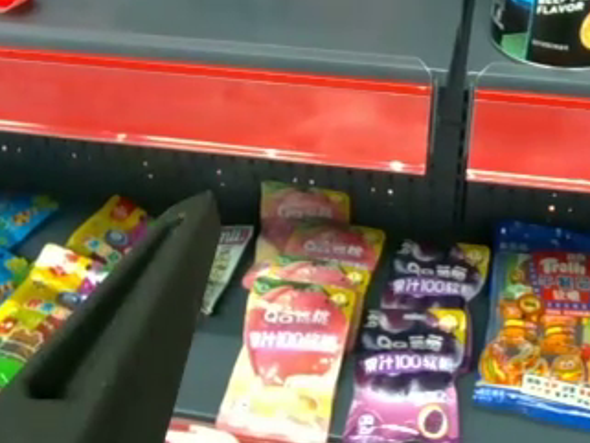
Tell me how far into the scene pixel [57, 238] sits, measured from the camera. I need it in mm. 797 mm
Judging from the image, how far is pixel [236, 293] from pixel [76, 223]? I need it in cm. 24.7 cm
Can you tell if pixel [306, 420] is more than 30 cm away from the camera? yes
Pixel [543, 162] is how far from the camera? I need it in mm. 244 mm
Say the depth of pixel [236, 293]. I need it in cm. 69.3 cm
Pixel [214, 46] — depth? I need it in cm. 28.1 cm
